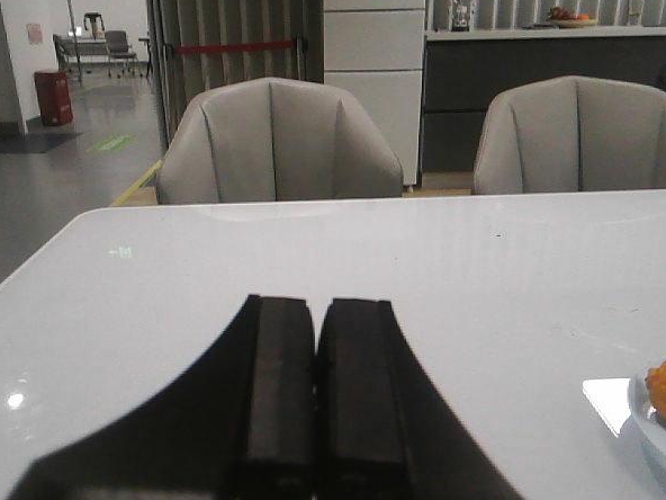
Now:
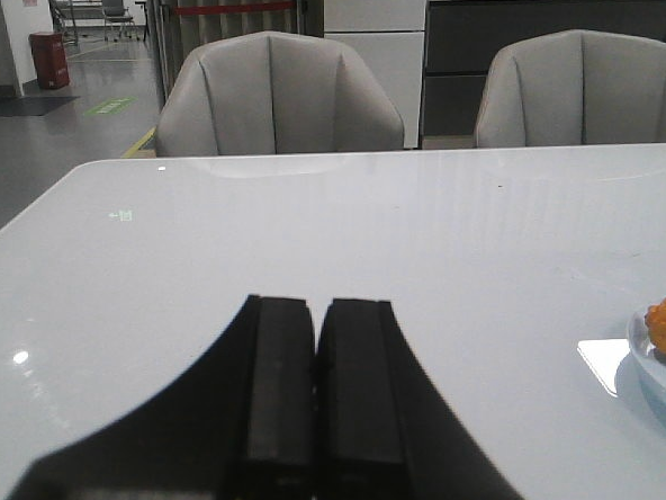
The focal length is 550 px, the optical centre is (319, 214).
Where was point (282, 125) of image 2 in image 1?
[283, 170]
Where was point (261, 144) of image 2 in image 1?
[262, 189]
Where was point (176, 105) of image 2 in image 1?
[177, 150]
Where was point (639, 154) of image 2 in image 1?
[636, 201]
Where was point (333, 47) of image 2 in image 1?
[333, 93]
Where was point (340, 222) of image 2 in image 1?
[340, 273]
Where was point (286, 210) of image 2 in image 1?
[286, 260]
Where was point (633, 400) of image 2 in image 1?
[635, 468]
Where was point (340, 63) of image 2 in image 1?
[339, 109]
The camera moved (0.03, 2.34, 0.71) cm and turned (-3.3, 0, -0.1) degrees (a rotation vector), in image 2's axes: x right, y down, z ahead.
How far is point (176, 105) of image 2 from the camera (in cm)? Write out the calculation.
In image 1: (177, 150)
Lens distortion: small
Without the rotation = (177, 150) rotated by (3.3, 0, 0.1) degrees = (176, 117)
Shift in y = 117 - 105 = 12 px
Pixels from centre = 117 - 214 = -97 px
Depth = (focal length * move down - pixels from centre * move ahead) / shift = (550 * 2.34 - (-97) * 0.71) / 12 = (1287 - (-68.87)) / 12 = 1355.87 / 12 = 113.0 cm
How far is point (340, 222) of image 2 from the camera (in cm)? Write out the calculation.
In image 1: (340, 273)
Lens distortion: small
Without the rotation = (340, 273) rotated by (3.3, 0, 0.1) degrees = (340, 241)
Shift in y = 241 - 222 = 19 px
Pixels from centre = 241 - 214 = 27 px
Depth = (focal length * move down - pixels from centre * move ahead) / shift = (550 * 2.34 - 27 * 0.71) / 19 = (1287 - 19.17) / 19 = 1267.83 / 19 = 66.7 cm
